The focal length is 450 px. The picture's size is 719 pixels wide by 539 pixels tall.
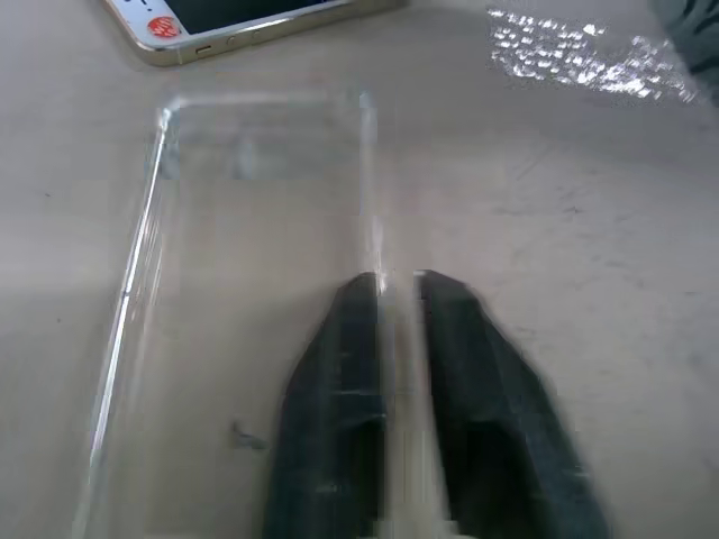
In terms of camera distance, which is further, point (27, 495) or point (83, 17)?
point (83, 17)

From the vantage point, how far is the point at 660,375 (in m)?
0.102

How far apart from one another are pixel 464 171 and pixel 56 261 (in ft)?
0.356

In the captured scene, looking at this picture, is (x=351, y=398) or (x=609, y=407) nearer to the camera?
(x=351, y=398)

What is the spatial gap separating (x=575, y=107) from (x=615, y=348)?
0.288ft

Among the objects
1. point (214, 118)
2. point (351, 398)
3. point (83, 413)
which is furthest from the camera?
point (214, 118)

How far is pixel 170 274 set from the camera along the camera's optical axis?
0.105 meters

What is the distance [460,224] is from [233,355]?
2.62 inches

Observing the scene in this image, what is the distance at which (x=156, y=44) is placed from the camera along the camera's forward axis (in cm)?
13.8

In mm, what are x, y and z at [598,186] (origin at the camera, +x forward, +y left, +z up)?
(130, -71, 25)

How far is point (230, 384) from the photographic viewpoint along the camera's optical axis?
0.308 ft

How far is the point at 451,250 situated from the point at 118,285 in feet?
0.266

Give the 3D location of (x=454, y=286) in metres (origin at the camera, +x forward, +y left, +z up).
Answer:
(0.084, -0.018, -0.003)

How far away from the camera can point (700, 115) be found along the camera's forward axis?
0.154m

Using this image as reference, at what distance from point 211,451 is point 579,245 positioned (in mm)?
103

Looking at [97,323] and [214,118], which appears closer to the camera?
[97,323]

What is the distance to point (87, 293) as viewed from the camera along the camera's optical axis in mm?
101

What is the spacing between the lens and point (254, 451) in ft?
0.287

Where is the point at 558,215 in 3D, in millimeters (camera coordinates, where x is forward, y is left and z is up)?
(124, -56, 16)

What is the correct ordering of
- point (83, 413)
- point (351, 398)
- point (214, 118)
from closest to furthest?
point (351, 398) → point (83, 413) → point (214, 118)

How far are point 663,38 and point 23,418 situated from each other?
0.242 metres

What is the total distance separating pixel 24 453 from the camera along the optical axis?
8.4 cm

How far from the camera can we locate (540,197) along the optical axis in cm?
12.6
